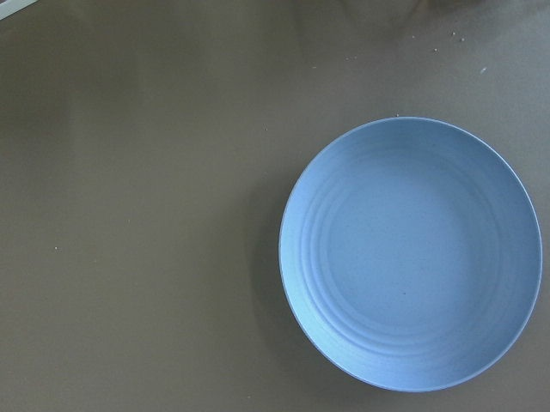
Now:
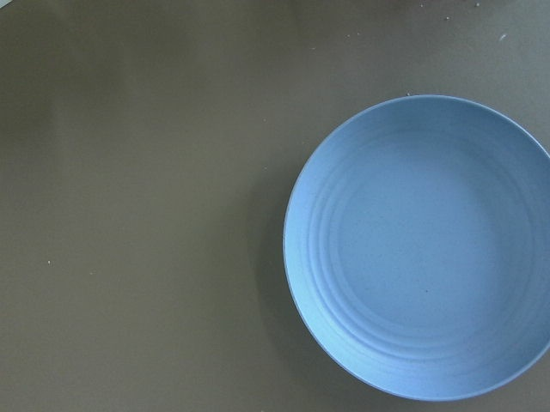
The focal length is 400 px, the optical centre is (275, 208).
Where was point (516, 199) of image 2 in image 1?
[488, 215]
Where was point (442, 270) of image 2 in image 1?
[419, 275]
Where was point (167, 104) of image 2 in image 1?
[178, 108]
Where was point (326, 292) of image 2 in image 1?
[314, 289]
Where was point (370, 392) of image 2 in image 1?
[349, 384]
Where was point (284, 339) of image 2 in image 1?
[274, 331]
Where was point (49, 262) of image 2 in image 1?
[57, 248]
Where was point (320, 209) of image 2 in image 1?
[313, 213]
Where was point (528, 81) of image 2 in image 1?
[503, 111]
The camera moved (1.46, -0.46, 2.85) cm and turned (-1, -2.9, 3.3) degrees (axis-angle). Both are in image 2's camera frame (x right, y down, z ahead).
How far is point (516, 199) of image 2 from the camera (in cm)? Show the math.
In image 1: (488, 215)
Lens distortion: small
Without the rotation = (488, 215) rotated by (1, 2.9, -3.3) degrees = (515, 195)
Parallax in y = 195 - 199 = -4 px, too small to triangulate
Depth ~ 32.0 cm
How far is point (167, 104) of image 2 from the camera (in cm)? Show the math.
In image 1: (178, 108)
Lens distortion: small
Without the rotation = (178, 108) rotated by (1, 2.9, -3.3) degrees = (193, 107)
Parallax in x = 193 - 167 = 26 px
Pixels from centre = 193 - 275 = -82 px
Depth = (focal length * move right - pixels from centre * move ahead) / parallax = (400 * 1.46 - (-82) * 2.85) / 26 = (584 - (-233.7)) / 26 = 817.7 / 26 = 31.5 cm
